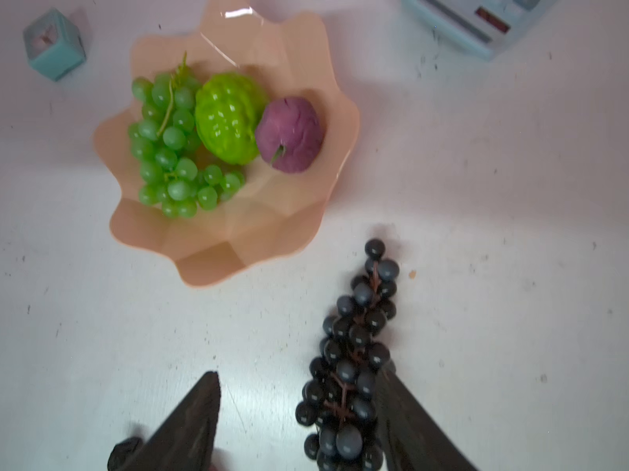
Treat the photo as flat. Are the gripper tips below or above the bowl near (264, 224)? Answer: In the photo, the gripper tips are below the bowl near (264, 224).
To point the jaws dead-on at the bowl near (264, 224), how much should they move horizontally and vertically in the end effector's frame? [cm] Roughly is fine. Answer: It's 3 centimeters left and 2 centimeters down.
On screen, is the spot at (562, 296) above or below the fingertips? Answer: The spot at (562, 296) appears above the fingertips in the photo.
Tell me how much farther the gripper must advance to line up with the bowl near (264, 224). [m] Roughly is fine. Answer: 0.17 meters more.
